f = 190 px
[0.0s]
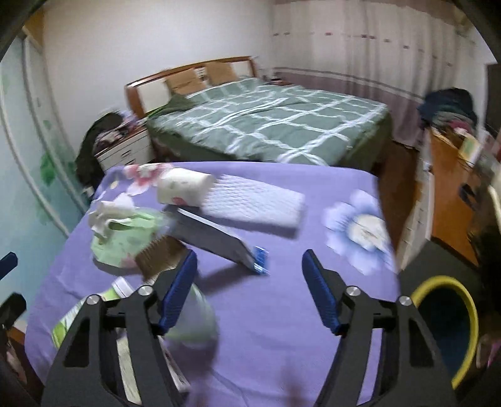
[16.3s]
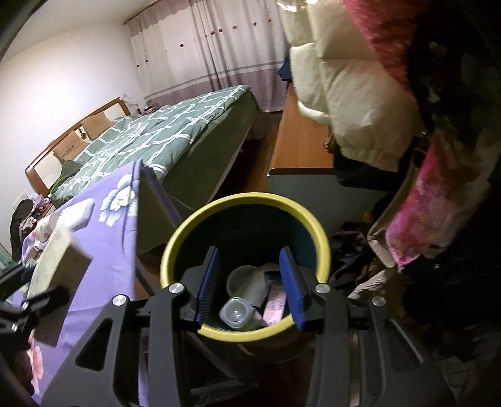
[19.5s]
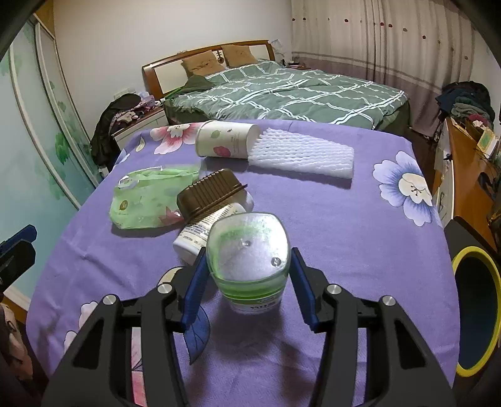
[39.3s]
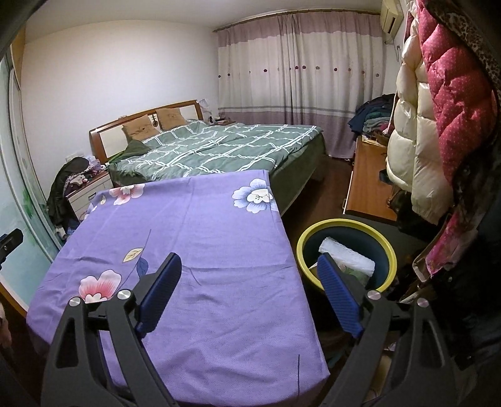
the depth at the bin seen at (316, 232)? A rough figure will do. In this image, the depth of the bin seen at (316, 232) is roughly 44 cm.
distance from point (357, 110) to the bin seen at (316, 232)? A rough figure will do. The distance from point (357, 110) to the bin seen at (316, 232) is 265 cm.
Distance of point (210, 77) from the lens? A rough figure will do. In camera coordinates, point (210, 77) has a depth of 303 cm.
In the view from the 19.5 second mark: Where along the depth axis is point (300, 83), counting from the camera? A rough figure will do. Point (300, 83) has a depth from the camera of 129 cm.
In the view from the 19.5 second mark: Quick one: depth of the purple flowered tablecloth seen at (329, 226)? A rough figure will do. In camera coordinates, the purple flowered tablecloth seen at (329, 226) has a depth of 19 cm.
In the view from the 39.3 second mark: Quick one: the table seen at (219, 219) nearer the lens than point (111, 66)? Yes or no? Yes.
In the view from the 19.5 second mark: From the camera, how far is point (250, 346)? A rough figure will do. From where the picture was taken, point (250, 346) is about 12 cm away.
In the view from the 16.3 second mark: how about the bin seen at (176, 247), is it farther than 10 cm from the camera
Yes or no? Yes.
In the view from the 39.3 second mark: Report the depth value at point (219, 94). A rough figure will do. The scene depth at point (219, 94) is 334 cm.
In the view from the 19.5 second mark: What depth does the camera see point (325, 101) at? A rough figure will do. The range from the camera to point (325, 101) is 94 cm.
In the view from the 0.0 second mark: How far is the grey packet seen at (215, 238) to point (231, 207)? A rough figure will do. The distance separating the grey packet seen at (215, 238) and point (231, 207) is roughly 10 cm.
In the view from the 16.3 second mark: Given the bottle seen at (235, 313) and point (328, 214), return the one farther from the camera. Given the bottle seen at (235, 313) and point (328, 214), the farther one from the lens is point (328, 214).
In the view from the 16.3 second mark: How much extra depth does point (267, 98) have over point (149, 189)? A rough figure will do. The depth gap between point (149, 189) and the farther point (267, 98) is 202 cm.
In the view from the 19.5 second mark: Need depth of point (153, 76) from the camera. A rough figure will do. In camera coordinates, point (153, 76) has a depth of 161 cm.
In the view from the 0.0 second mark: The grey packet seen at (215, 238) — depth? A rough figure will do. The range from the camera to the grey packet seen at (215, 238) is 20 cm.
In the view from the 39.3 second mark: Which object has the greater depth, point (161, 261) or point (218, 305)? Of point (161, 261) and point (218, 305), the more distant from the viewpoint is point (161, 261).
